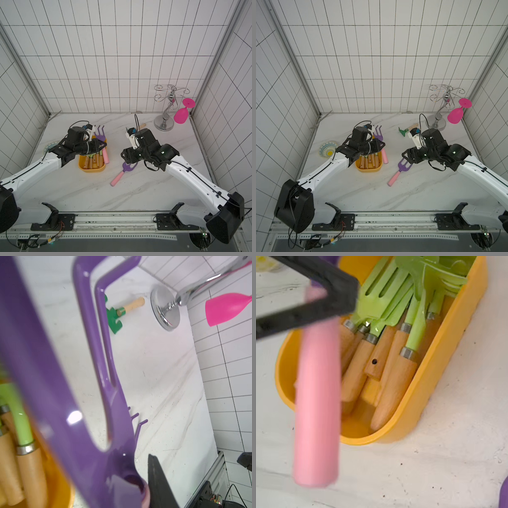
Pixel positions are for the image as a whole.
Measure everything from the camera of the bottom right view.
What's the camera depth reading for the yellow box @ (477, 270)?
around 298 mm
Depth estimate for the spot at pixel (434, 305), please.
around 335 mm
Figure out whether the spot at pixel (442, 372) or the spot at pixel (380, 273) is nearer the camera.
the spot at pixel (442, 372)
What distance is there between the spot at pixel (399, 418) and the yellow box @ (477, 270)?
around 145 mm
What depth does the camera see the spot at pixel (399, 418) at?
around 292 mm
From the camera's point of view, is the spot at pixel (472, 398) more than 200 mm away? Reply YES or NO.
YES
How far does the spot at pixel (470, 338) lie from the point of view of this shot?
around 347 mm
